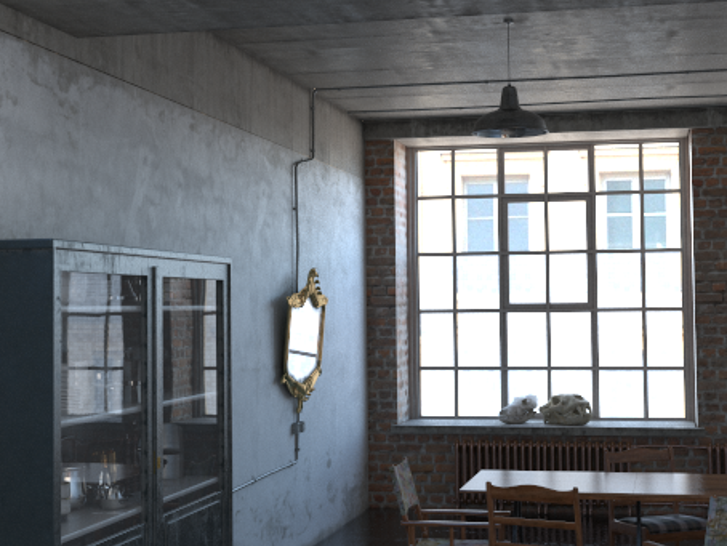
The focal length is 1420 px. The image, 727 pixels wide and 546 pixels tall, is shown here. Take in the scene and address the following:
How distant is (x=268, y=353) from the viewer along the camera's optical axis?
10.8 meters

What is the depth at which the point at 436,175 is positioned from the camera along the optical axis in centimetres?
1505

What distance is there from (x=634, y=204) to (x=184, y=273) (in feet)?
27.4

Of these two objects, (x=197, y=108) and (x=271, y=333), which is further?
(x=271, y=333)

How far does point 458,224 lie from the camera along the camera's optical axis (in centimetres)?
1500

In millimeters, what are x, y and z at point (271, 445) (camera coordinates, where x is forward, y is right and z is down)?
(10851, -703, 1316)

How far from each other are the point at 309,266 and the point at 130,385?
5689mm

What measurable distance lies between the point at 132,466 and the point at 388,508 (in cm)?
802

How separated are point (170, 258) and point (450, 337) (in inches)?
327

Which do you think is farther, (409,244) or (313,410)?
(409,244)

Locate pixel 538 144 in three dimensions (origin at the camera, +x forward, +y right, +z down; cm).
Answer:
(1477, 182, -133)

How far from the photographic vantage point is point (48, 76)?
697 cm

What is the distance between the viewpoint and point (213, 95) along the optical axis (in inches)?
376

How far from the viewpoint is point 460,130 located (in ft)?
46.4

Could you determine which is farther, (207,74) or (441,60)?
(441,60)

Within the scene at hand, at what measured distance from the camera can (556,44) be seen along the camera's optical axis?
1024cm

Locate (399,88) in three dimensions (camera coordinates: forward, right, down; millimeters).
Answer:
(12268, 311, -1596)

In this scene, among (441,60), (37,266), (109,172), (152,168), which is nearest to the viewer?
(37,266)

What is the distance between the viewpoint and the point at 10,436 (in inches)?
221

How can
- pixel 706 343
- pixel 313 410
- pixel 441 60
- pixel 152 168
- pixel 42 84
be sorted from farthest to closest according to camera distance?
pixel 706 343, pixel 313 410, pixel 441 60, pixel 152 168, pixel 42 84

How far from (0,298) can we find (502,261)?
9.70m

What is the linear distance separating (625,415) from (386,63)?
5375 millimetres

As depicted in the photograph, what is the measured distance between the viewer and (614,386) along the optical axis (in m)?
14.6
